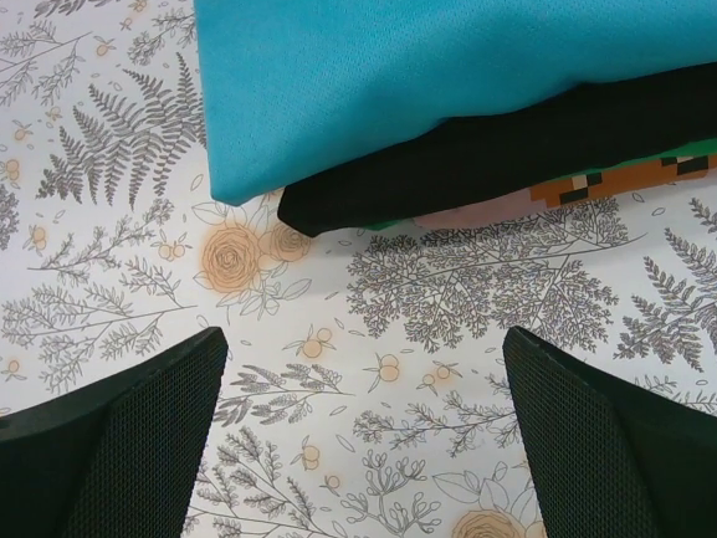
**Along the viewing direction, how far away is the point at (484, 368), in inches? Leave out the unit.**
10.3

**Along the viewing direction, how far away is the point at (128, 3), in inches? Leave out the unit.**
13.8

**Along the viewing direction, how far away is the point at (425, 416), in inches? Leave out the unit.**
10.5

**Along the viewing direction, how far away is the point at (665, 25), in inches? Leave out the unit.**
5.8

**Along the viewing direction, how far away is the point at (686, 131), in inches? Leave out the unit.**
7.4

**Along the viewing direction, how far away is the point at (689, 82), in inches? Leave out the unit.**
7.0

